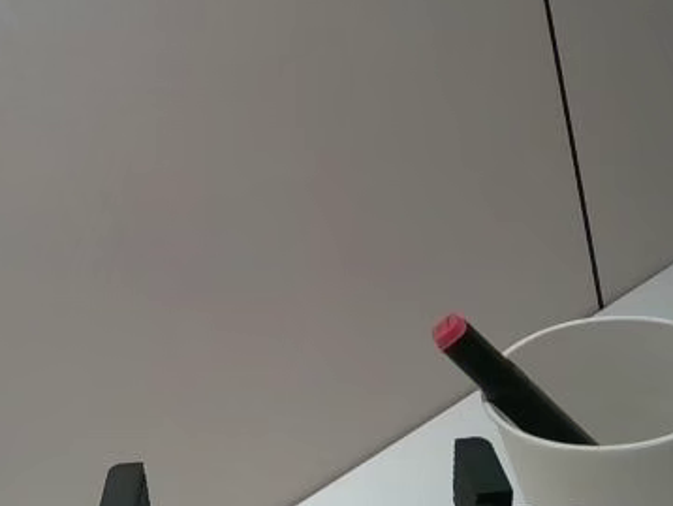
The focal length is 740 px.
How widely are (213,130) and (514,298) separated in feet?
0.830

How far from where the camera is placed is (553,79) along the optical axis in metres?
0.508

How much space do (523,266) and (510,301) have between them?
0.026m

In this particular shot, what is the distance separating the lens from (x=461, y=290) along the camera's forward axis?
0.498 m

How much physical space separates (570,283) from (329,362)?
20.7 cm

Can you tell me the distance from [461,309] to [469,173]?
9.0 cm

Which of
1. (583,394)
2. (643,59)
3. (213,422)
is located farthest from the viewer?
(643,59)

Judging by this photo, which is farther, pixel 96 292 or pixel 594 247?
pixel 594 247

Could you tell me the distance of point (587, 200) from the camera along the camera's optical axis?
54.8 centimetres

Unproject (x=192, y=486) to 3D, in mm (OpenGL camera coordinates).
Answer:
(-81, -131, -415)

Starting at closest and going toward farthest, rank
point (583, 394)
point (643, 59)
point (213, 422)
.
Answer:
point (583, 394)
point (213, 422)
point (643, 59)

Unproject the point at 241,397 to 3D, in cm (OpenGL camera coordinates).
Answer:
(-5.4, -8.2, -42.2)

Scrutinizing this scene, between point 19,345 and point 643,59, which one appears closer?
point 19,345

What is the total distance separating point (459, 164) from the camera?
0.478m

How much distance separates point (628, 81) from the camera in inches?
21.50

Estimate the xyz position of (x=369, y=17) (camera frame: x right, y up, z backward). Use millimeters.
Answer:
(18, 135, -423)

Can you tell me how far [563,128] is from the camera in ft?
1.710

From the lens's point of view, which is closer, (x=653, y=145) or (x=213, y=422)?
(x=213, y=422)

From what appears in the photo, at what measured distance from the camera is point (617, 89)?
54.2 centimetres

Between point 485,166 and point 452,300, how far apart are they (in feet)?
0.295

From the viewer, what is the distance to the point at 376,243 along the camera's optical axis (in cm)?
45.5

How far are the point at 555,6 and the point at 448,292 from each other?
0.201 metres

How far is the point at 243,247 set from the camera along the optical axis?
406mm
